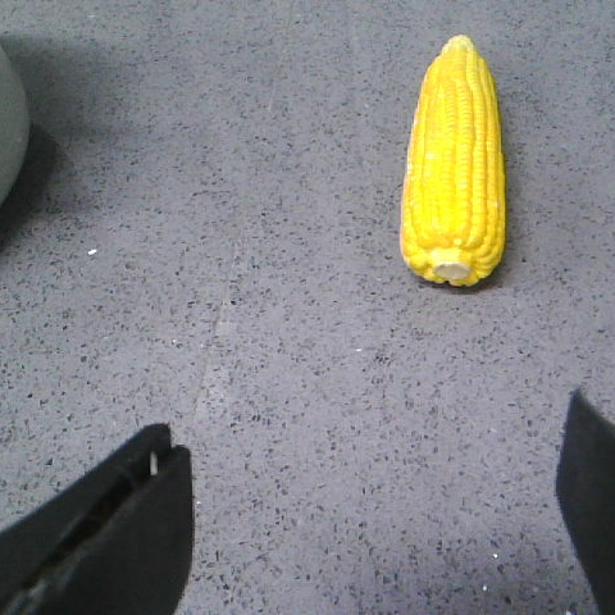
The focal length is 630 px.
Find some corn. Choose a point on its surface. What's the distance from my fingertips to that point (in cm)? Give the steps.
Where the fingertips would meet: pixel (374, 465), depth ≈ 11.7 cm
Corn: pixel (452, 233), depth ≈ 29.0 cm
Ahead = object depth - fingertip depth = 29.0 - 11.7 = 17.3 cm
Right of the fingertips ≈ 4.0 cm
Down from the fingertips ≈ -5.9 cm
Straight-line distance = sqrt(ahead^2 + right^2 + down^2) = sqrt(17.3^2 + 4.0^2 + (-5.9)^2) = 18.7 cm
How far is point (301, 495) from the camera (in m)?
0.266
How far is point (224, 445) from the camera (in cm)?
28.1
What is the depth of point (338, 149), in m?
0.388
